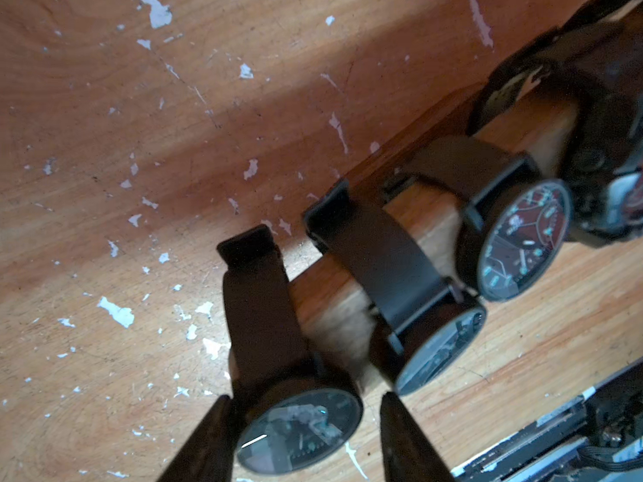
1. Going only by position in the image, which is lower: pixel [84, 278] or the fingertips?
The fingertips are lower in the image.
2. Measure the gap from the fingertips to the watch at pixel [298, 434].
Estimated at 16 millimeters.
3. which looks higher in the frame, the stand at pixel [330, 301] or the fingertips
In the frame, the stand at pixel [330, 301] appears higher than the fingertips.
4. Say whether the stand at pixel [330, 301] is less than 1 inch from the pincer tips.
No.
